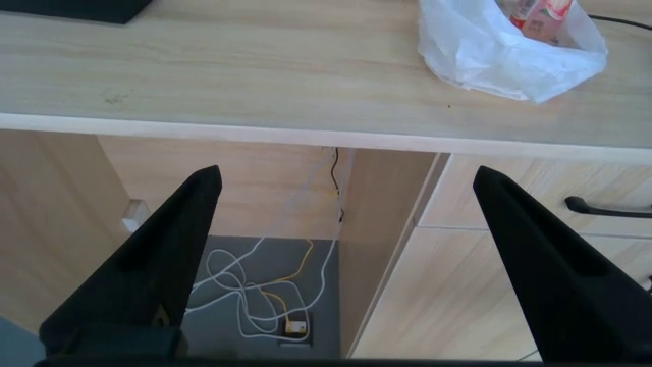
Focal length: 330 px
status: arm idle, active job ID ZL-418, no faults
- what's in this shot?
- A robot gripper's two black fingers in front of a light wood desk with a white plastic bag on top, drawers on the right and loose cables on the floor underneath.
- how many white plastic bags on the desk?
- There is one white plastic bag on the desk.
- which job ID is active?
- ZL-418
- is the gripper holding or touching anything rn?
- No, it's empty
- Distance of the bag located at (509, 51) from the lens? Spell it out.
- Thirty-two centimetres.
